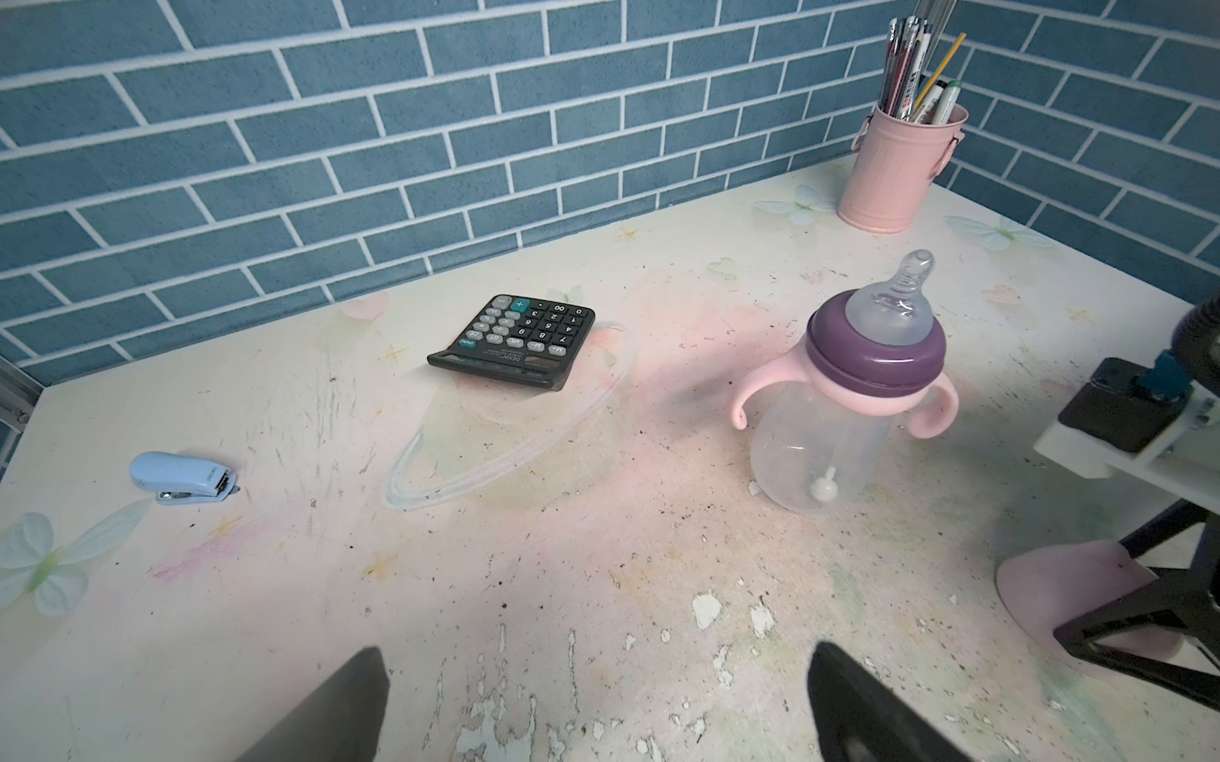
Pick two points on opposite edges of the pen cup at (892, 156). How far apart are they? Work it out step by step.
True size ≈ 10.2 cm
Opposite edges: (856, 135), (932, 181)
Size in pixels = sqrt((932 - 856)^2 + (181 - 135)^2) = 89 px
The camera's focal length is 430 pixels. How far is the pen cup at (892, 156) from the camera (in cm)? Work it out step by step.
Distance from the camera = focal length * true size / size in pixels = 430 * 10.2 / 89 = 49.3 cm
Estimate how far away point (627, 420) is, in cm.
37.2
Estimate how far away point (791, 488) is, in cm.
30.6
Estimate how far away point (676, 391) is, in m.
0.391
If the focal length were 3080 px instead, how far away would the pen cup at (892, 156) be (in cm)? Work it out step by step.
Distance from the camera = focal length * true size / size in pixels = 3080 * 10.2 / 89 = 353.0 cm
